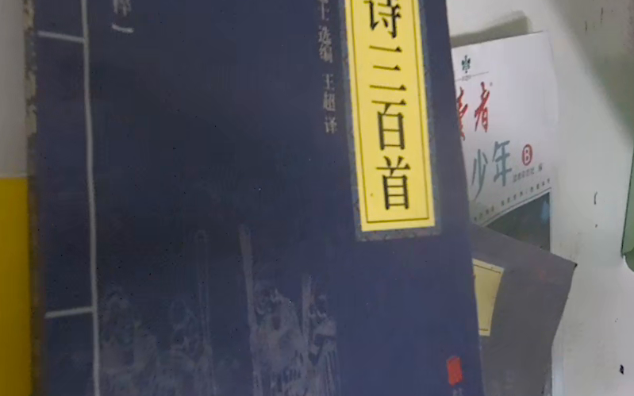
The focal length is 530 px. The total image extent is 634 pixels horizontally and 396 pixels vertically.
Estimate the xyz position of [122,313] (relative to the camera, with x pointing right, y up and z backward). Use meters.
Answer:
(-0.038, -0.021, -0.100)

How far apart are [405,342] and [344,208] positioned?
0.041m

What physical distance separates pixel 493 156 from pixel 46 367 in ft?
0.786

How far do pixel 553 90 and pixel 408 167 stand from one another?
0.191 m

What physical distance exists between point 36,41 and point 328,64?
79 mm

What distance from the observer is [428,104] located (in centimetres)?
17.3

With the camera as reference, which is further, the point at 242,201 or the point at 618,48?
the point at 618,48

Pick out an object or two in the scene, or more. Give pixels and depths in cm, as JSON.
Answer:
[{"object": "small navy book", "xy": [243, 170], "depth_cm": 12.5}]

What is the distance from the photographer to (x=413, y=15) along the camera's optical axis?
171 millimetres

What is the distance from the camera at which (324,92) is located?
147 millimetres

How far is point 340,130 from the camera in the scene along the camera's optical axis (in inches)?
5.90

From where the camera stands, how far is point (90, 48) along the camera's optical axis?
0.100 metres

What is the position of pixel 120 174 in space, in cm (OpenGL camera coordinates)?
(-4.0, 0.5, -10.3)

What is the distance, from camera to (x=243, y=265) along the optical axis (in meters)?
0.122

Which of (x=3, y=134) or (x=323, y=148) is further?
(x=323, y=148)

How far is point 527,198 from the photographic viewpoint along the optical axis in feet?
1.017

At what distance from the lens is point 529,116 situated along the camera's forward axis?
304 millimetres

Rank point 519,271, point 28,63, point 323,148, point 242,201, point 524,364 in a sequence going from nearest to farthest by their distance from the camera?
point 28,63 → point 242,201 → point 323,148 → point 519,271 → point 524,364
